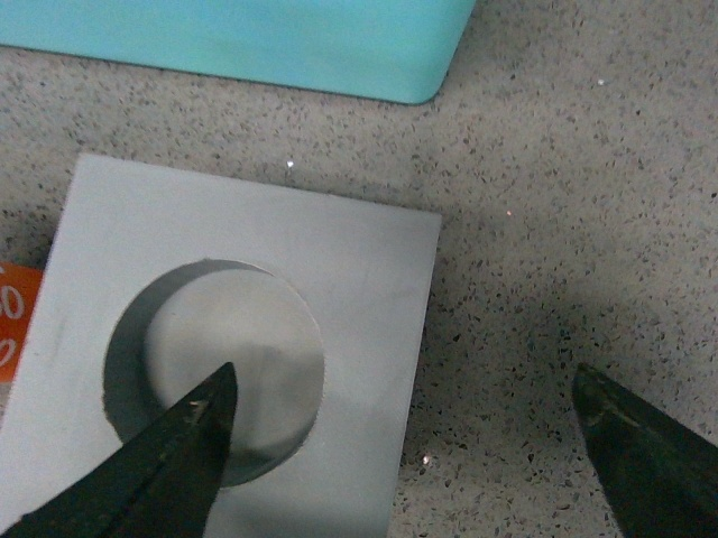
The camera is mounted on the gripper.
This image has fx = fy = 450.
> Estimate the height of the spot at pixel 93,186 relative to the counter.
Its height is 77 mm.
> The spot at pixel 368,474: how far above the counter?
Its height is 80 mm.
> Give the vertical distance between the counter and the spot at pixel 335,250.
Its height is 78 mm.
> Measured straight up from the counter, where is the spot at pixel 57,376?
Its height is 78 mm.
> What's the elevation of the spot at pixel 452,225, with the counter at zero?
Its height is 0 mm.
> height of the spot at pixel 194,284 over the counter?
Its height is 68 mm.
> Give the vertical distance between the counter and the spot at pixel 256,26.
It's 46 mm up.
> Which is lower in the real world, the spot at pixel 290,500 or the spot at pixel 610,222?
The spot at pixel 610,222 is lower.
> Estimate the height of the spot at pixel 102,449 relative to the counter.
Its height is 78 mm.
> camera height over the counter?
The camera is at 178 mm.
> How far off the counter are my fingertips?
I'd estimate 76 mm.
